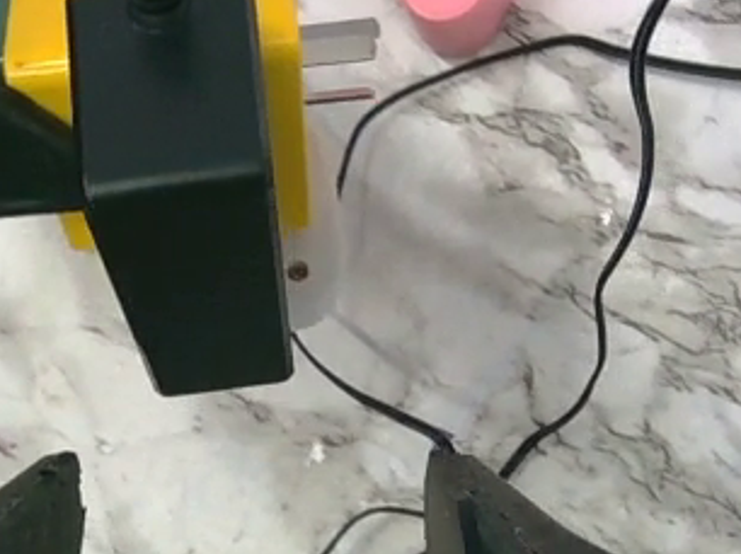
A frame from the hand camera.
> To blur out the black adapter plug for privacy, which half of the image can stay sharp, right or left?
Right.
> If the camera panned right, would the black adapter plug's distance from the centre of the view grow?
Yes.
